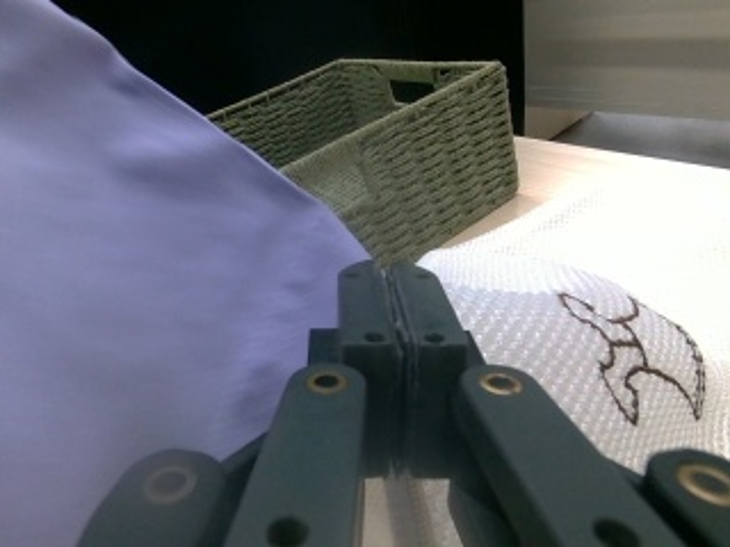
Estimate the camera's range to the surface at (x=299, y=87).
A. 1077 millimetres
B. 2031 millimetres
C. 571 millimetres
C. 571 millimetres
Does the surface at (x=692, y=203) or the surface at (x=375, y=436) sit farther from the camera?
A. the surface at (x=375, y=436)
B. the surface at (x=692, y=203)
B. the surface at (x=692, y=203)
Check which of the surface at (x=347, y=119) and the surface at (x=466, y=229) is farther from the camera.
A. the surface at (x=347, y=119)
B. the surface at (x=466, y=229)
A. the surface at (x=347, y=119)
